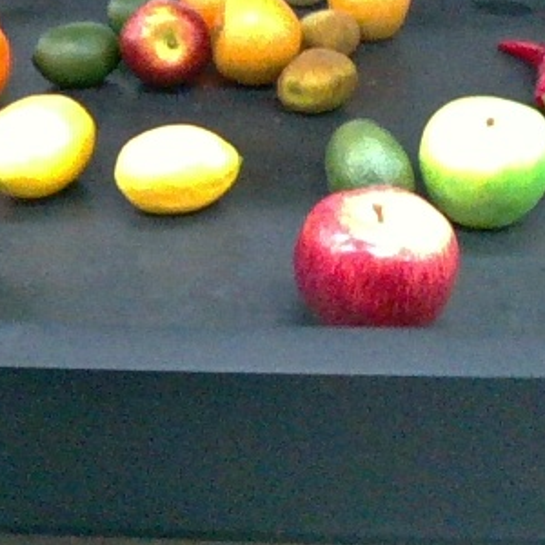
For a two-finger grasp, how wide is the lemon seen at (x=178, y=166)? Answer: approximately 8.4 centimetres
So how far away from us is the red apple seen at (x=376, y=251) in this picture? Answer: approximately 35.0 centimetres
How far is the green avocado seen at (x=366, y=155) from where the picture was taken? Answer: approximately 47.8 centimetres
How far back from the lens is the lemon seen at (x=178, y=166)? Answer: approximately 47.7 centimetres
